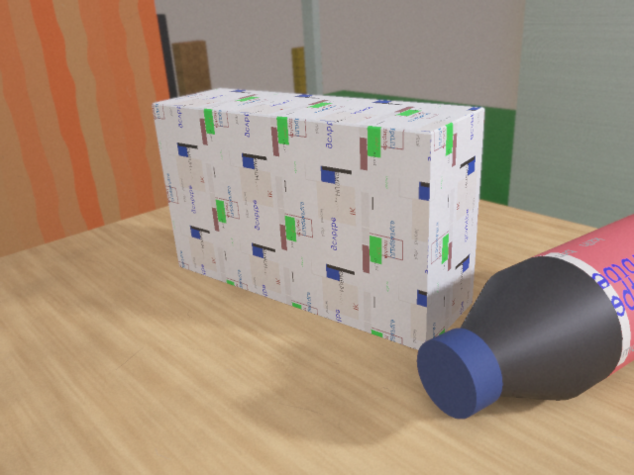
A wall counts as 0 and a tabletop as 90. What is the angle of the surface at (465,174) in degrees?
0 degrees.
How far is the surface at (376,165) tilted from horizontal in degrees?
90 degrees.
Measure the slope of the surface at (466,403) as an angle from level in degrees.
90 degrees.
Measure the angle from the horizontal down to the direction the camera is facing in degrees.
24 degrees.
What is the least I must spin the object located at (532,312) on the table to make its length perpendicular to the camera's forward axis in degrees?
33 degrees.
